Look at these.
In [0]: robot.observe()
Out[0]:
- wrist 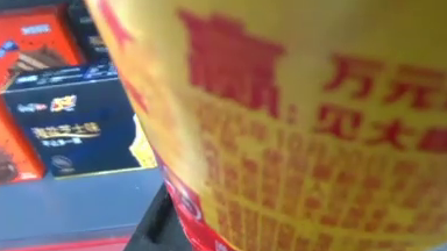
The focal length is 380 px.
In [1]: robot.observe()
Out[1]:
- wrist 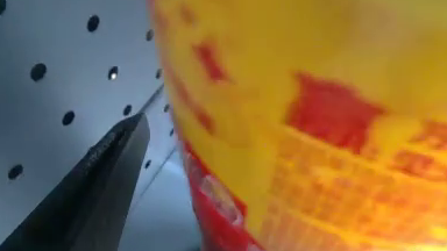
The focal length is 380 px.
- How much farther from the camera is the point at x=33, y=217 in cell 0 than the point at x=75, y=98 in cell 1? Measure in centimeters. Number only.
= 21.8
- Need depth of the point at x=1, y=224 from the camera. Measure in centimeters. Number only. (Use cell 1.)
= 13.3
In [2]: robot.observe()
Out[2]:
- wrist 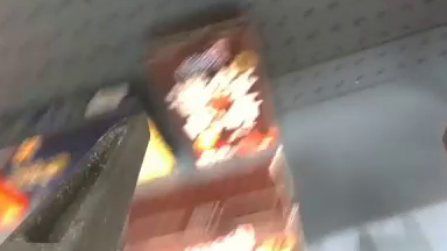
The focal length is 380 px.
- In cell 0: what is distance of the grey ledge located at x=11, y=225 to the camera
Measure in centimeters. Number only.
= 35.1
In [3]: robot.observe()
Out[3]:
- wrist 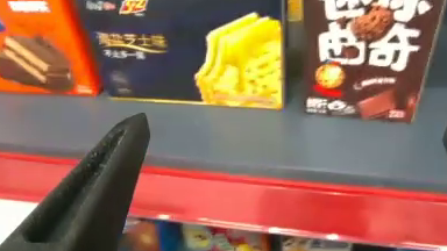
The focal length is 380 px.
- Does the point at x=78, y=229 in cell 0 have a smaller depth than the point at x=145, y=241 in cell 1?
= No.
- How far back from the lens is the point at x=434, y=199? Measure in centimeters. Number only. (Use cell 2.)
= 31.8
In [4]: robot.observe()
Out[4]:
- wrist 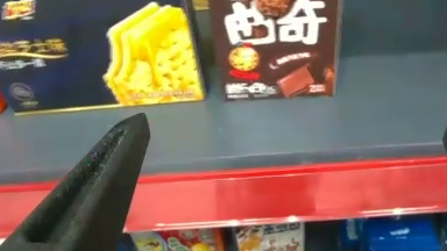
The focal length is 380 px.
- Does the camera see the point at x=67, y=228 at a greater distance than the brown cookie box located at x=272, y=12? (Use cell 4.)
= No.
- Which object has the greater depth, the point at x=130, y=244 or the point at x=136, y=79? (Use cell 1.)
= point at x=130, y=244
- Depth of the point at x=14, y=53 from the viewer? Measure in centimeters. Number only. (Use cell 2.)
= 34.7
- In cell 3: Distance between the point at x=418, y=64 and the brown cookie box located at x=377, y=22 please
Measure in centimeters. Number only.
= 4.4
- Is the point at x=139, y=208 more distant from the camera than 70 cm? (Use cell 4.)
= No.
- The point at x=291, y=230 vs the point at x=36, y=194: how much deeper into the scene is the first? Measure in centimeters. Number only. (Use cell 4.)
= 30.1
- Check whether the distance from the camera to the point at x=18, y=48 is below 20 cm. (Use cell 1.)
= Yes.
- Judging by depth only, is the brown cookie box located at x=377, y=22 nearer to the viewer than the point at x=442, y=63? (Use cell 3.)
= Yes.
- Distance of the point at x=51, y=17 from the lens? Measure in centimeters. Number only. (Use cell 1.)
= 11.6
